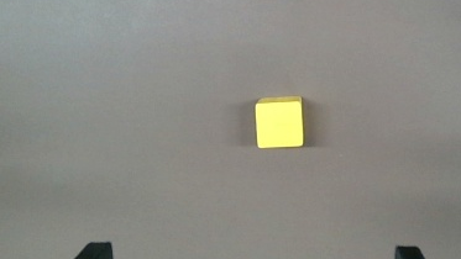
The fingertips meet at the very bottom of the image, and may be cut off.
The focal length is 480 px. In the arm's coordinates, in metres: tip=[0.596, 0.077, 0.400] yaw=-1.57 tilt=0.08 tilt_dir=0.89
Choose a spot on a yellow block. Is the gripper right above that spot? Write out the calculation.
Yellow block: pixel (277, 122)
Where the gripper would land: (297, 118)
Offset right in the image ≈ -0.022 m
Offset up in the image ≈ -0.005 m
Image right, in the arm's axes = (cos(yaw), sin(yaw)) = (cos(-1.57), sin(-1.57)) = (0.001, -1.000)
Image up, in the arm's axes = (-sin(yaw), cos(yaw)) = (1.000, 0.001)
Move = offset right × image right + offset up × image up = -0.022 × (0.001, -1.000) + (-0.005) × (1.000, 0.001) = (-0.005, 0.022) m
New position = tip + move = (0.596, 0.077) + (-0.005, 0.022) = (0.591, 0.099) m
Length of the move = √((-0.005)² + 0.022²) = 0.023 m
Lined up (within 0.02 m)? 0.023 ≥ 0.02, so no
